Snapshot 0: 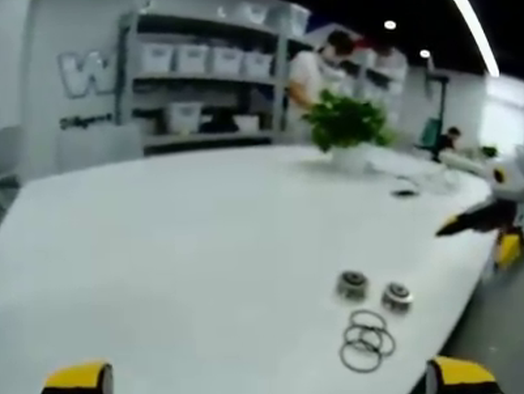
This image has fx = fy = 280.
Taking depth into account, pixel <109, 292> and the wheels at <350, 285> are 30.8 cm apart.
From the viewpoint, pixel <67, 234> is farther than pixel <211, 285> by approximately 10.0 cm.
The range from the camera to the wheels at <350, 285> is 32.3 cm.
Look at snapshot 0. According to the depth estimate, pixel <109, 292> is 29.8 cm from the camera.
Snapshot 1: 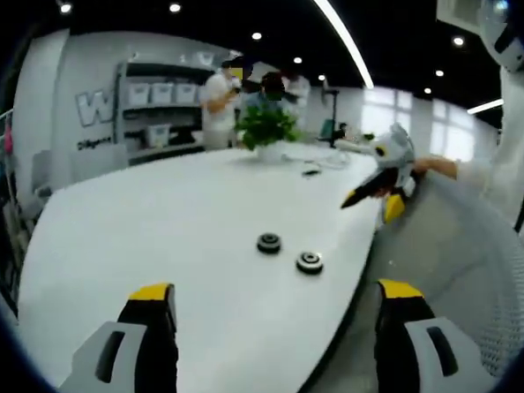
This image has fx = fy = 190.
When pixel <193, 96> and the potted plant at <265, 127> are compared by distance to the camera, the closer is the potted plant at <265, 127>.
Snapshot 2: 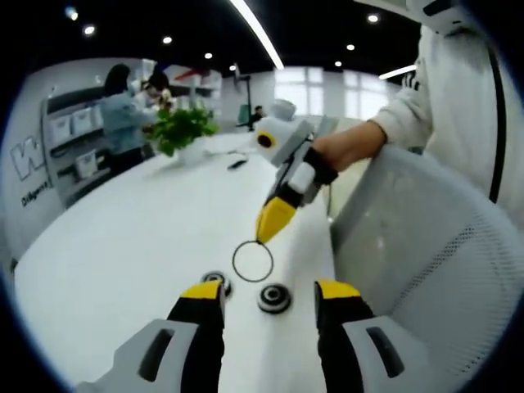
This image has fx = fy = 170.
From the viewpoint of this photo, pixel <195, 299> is 8.0 cm away.
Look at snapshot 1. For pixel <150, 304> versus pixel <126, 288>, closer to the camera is pixel <150, 304>.
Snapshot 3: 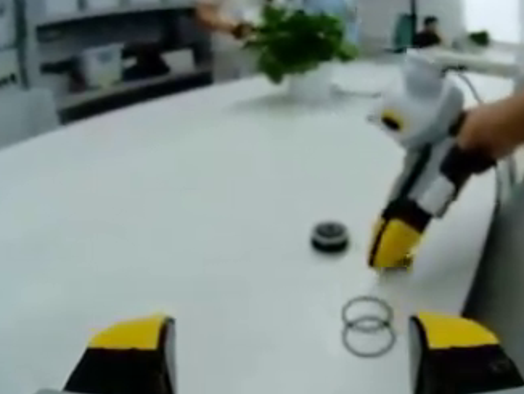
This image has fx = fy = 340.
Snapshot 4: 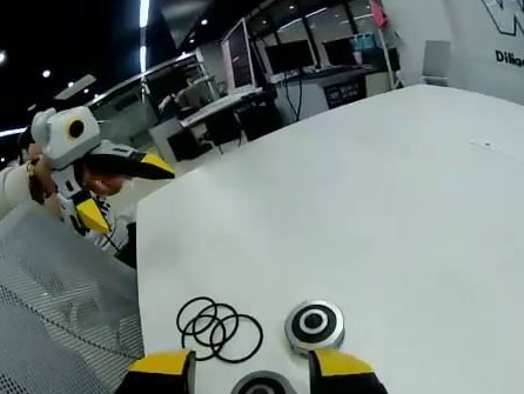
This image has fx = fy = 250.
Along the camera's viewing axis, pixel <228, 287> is 22.9 cm out.
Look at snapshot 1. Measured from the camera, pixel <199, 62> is 194.5 cm away.
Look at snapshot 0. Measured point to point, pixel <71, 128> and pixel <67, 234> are 232.4 cm apart.
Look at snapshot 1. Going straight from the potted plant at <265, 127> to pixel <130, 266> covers 83.1 cm.
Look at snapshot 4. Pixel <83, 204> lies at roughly 21.6 cm from the camera.
